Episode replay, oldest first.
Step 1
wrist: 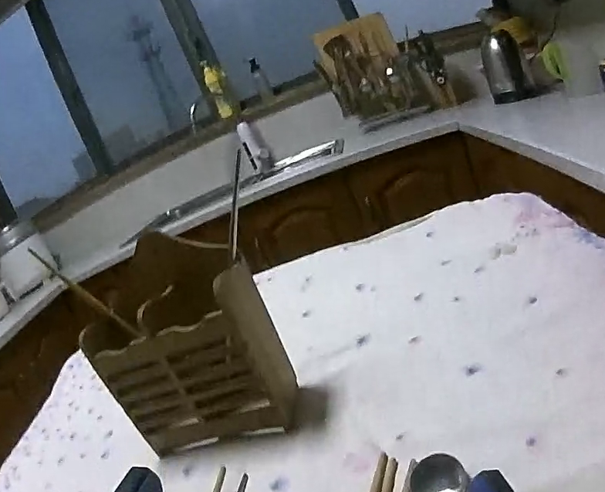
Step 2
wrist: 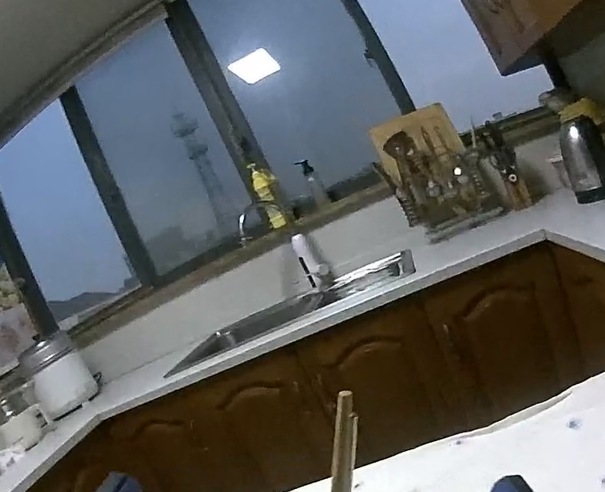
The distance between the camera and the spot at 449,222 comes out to 144 centimetres.
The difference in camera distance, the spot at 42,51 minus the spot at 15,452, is 51 centimetres.
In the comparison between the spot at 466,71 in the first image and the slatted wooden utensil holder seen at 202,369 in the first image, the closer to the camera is the slatted wooden utensil holder seen at 202,369 in the first image.
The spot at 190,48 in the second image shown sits 186 centimetres from the camera.
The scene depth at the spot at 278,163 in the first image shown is 178 centimetres.
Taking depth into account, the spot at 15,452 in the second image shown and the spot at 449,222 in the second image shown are 156 centimetres apart.
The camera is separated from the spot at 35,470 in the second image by 99 centimetres.
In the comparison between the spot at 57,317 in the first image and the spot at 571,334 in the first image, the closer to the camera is the spot at 571,334 in the first image.
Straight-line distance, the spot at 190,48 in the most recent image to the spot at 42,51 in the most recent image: 65 centimetres.
